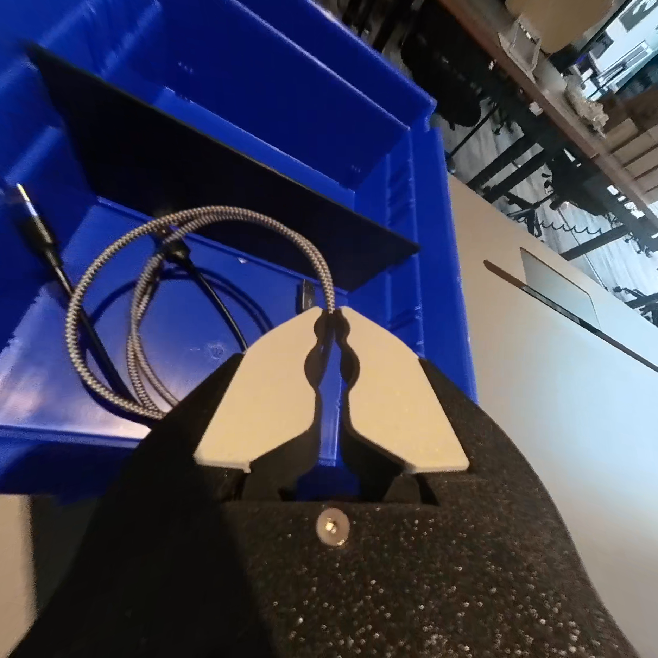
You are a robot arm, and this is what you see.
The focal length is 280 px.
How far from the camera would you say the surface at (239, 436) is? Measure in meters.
0.068
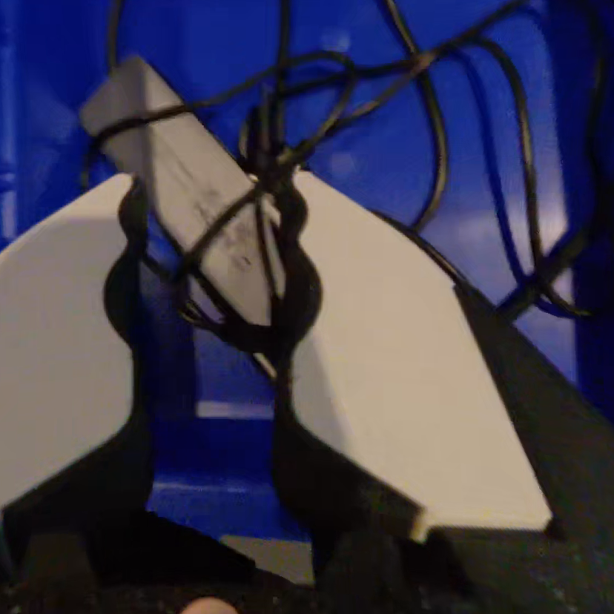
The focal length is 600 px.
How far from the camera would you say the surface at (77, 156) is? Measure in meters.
0.203
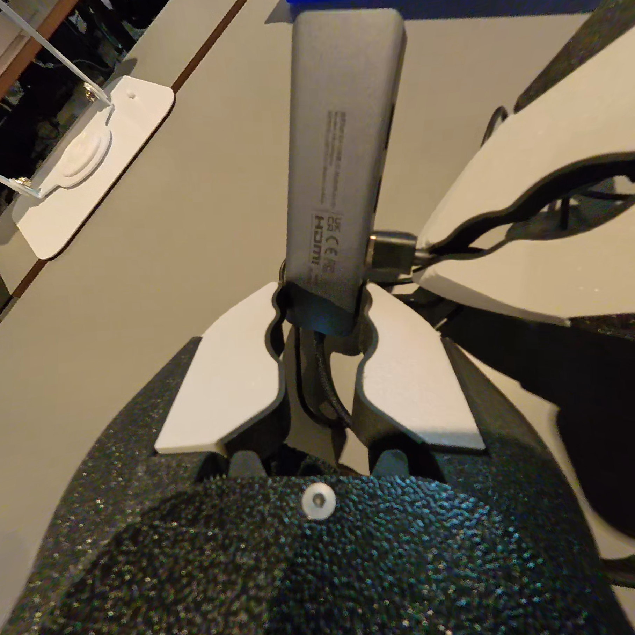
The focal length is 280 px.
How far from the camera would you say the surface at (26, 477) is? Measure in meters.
0.213
